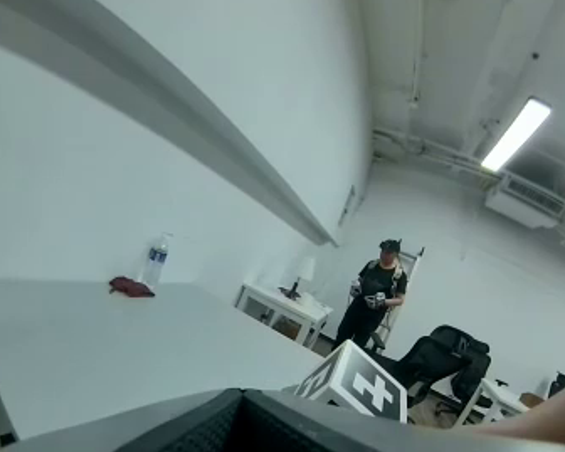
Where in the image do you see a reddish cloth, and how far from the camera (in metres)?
[132,284], 0.728 metres

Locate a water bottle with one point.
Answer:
(157, 259)

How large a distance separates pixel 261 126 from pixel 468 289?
329.9 centimetres

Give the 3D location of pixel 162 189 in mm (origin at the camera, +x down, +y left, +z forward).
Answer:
(-135, 397, 798)

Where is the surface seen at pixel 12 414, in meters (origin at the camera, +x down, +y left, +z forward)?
(0.234, 0.341, 0.155)

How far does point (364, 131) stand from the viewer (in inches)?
101.89

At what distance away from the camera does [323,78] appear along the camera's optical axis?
4.393ft

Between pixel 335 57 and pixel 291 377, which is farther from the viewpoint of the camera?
pixel 335 57

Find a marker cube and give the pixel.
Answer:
[365, 385]

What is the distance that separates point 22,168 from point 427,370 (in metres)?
1.989

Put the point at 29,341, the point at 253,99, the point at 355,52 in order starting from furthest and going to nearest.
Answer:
the point at 355,52
the point at 253,99
the point at 29,341

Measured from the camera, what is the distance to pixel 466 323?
280.2cm

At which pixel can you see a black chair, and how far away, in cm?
(439, 357), 127.6 cm

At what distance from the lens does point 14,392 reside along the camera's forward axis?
183mm

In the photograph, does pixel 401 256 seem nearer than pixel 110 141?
No

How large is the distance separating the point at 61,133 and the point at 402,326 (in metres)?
3.574

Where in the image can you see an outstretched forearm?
(559,414)

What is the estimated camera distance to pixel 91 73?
0.470 meters

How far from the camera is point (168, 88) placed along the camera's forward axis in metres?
0.672

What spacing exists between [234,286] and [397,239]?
8.437 ft

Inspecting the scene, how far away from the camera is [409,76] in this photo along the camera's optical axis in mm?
2013

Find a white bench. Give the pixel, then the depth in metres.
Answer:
[113,345], 0.420 metres

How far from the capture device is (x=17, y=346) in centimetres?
25.6
